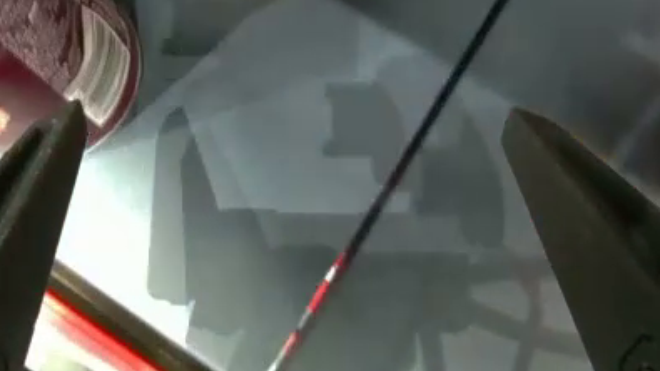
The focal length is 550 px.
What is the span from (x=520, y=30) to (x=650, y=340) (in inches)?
4.75

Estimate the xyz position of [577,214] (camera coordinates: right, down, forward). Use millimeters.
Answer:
(41, 5, 100)

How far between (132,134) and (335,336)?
0.088 metres

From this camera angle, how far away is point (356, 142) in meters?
0.172

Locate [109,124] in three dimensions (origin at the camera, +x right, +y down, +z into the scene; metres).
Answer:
(-0.068, -0.019, 0.163)

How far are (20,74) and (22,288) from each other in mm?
46

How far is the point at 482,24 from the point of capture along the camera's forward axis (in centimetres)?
18.1

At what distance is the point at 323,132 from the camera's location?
17.1 centimetres

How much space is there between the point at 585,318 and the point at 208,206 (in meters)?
0.106

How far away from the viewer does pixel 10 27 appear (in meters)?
0.094

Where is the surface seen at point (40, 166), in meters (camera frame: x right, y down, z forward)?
(-0.050, -0.003, 0.091)

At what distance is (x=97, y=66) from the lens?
136 mm

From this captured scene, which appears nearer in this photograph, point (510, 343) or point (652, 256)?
point (652, 256)

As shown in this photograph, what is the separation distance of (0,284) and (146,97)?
10.3 cm

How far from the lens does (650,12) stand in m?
0.185

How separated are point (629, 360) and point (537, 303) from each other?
8.3cm

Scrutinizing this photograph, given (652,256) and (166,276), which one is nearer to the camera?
(652,256)

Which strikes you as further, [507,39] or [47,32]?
[507,39]

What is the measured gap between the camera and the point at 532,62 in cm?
18.0

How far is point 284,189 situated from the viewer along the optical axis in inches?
6.65

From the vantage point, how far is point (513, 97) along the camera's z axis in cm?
17.8
